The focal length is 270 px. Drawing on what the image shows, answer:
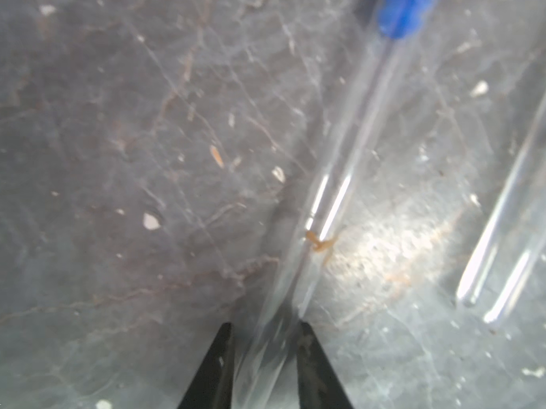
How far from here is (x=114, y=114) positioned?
81mm

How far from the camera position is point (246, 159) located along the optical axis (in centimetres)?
8.6

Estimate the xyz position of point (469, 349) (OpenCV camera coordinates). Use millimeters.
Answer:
(73, 50, 104)

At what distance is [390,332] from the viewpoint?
0.101m

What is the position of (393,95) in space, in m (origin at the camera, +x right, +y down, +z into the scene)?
(0.039, -0.033, 0.085)

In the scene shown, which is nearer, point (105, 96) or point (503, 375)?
point (105, 96)

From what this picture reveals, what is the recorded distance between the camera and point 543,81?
3.44 inches

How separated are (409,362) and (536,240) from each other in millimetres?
61

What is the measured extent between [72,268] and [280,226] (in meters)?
0.073

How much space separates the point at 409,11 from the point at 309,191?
0.058 meters

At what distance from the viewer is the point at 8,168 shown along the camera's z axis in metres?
0.082

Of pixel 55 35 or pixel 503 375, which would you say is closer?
pixel 55 35

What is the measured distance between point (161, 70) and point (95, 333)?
8.9 centimetres

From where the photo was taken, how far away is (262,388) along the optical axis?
0.103 meters

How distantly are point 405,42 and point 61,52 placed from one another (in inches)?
4.23

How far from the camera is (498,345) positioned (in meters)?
0.105

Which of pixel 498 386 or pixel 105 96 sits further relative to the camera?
pixel 498 386

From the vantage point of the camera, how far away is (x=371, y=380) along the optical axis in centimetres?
10.5

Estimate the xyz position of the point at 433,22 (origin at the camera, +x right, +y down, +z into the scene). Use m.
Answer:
(0.050, -0.053, 0.082)

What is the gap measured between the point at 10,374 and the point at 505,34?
0.662 ft

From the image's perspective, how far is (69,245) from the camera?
88 millimetres
